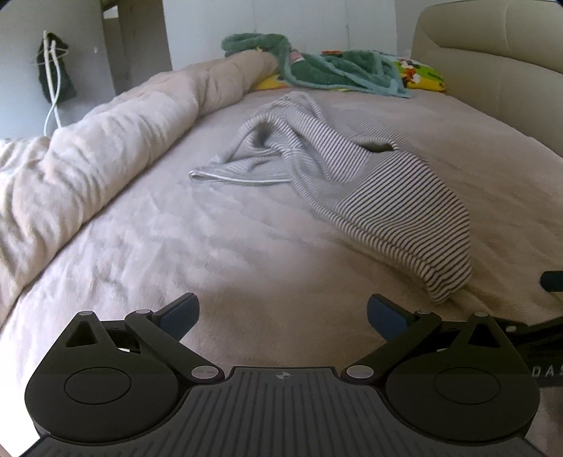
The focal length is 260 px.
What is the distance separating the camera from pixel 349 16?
173.8 centimetres

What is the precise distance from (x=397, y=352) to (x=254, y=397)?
0.142ft

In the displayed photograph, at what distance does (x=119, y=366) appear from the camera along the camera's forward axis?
55 mm

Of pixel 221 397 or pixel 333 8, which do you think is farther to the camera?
pixel 333 8

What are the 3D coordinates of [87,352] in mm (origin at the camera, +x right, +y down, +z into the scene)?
(-58, 35, 56)

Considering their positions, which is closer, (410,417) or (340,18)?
(410,417)

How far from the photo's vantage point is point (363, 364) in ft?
0.210

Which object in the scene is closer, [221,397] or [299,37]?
[221,397]

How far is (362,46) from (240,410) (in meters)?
2.688

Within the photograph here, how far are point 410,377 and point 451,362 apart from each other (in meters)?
0.015

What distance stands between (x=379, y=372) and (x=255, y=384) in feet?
0.106

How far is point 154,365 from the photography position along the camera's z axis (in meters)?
0.059

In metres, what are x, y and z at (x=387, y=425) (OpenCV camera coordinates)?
(0.022, 0.040, 0.041)

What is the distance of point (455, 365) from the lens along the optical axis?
0.180ft

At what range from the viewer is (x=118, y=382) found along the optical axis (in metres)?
0.049

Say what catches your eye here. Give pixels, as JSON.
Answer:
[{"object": "bed", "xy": [210, 246]}]

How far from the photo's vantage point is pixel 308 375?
0.061 m

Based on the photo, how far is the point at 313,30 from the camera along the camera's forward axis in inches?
73.41
